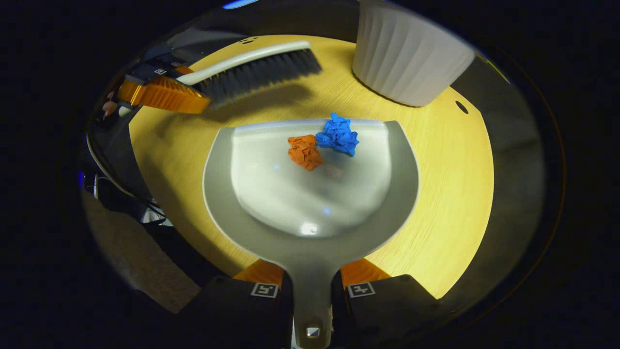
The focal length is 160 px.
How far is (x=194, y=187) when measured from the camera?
0.174m

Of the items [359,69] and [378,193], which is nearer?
[378,193]

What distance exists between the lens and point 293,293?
69 mm

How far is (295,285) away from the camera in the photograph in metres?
0.077

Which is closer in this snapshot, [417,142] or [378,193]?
[378,193]

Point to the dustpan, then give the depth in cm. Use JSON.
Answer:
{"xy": [310, 194], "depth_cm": 15.4}

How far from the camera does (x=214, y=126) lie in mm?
205

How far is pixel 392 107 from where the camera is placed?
0.679 feet

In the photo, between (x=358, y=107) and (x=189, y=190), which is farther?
(x=358, y=107)

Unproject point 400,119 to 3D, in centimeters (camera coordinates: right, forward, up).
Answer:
(14.1, 19.9, 10.4)

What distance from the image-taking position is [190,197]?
6.70 inches

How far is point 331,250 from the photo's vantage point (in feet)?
0.379

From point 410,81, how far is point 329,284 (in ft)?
0.918

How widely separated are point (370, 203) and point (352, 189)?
2.4cm

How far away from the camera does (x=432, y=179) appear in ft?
0.554

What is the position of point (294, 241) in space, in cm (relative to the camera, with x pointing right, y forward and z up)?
(-1.5, 13.1, -6.6)

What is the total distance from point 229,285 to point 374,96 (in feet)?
1.039

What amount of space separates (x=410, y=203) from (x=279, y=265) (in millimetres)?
115
